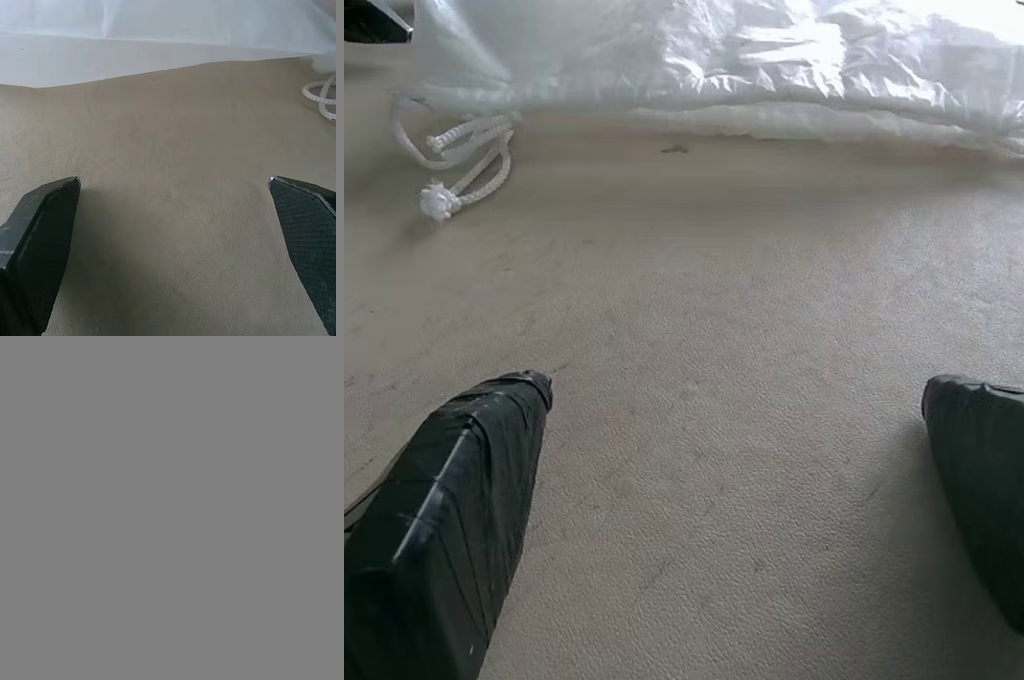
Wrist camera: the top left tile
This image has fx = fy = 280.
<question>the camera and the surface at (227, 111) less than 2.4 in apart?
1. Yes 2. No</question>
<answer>2</answer>
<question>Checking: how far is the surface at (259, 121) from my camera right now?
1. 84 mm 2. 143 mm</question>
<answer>2</answer>
